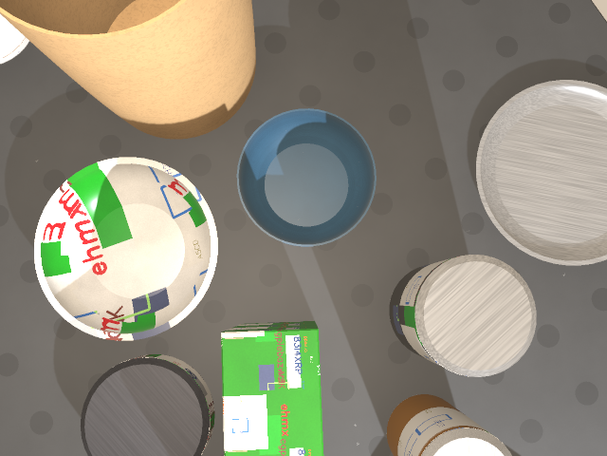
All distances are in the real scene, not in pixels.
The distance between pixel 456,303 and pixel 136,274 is 235 millimeters.
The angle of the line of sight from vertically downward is 6 deg.
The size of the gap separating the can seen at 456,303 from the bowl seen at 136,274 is 122 millimeters.
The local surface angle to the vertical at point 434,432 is 1 deg.
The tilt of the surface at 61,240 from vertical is 39 deg.
